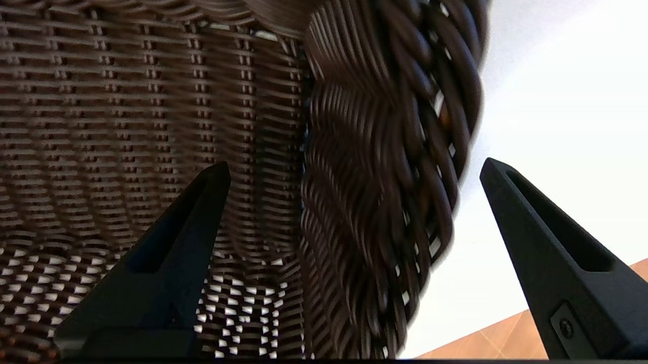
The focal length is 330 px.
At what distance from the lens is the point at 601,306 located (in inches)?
2.65

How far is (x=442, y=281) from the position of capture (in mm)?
233

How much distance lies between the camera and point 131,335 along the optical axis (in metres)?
0.061

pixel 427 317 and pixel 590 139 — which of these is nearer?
pixel 590 139

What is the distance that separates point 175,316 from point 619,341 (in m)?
0.095

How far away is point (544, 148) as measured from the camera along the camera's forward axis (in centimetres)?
18.9

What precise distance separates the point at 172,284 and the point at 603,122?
22.5cm

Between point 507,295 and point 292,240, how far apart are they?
0.168m

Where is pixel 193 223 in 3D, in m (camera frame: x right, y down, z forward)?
(-0.037, 0.011, 0.092)

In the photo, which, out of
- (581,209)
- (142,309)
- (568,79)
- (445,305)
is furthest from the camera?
(445,305)

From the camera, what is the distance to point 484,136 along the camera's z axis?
187 millimetres

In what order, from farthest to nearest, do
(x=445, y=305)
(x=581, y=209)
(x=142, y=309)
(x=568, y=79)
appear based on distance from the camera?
1. (x=445, y=305)
2. (x=581, y=209)
3. (x=568, y=79)
4. (x=142, y=309)

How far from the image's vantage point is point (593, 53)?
166 millimetres

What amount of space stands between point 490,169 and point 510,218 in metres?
0.021

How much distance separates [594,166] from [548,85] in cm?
6.1

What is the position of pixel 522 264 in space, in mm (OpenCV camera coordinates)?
(60, 24, 98)

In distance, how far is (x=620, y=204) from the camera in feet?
0.661

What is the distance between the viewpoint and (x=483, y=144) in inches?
7.44

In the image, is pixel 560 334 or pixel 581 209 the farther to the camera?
pixel 581 209

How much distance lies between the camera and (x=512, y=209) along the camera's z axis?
10.3cm

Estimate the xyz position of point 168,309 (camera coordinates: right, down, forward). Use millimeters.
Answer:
(-36, 29, 75)

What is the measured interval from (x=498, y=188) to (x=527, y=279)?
0.103 ft

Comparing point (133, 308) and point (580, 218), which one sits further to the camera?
point (580, 218)
